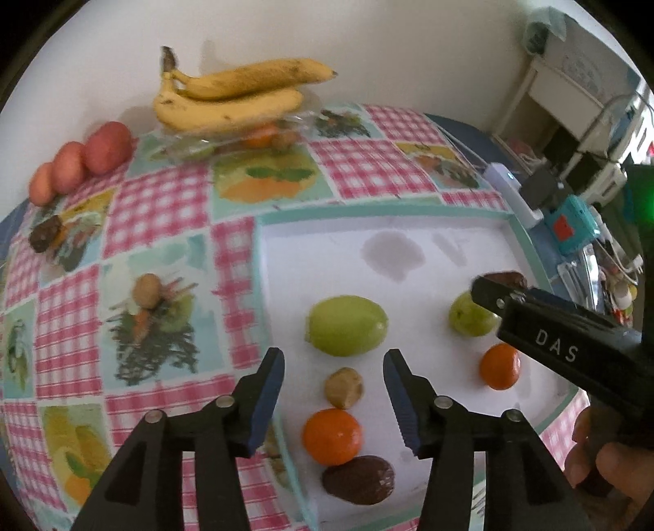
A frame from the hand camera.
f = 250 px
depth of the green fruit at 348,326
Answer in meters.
0.14 meters or so.
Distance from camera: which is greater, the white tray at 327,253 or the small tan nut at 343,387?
Farther: the white tray
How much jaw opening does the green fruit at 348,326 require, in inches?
2 inches, roughly.
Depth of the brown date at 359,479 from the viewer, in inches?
Somewhere near 4 inches.
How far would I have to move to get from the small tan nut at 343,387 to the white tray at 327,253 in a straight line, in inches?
That's roughly 4 inches.
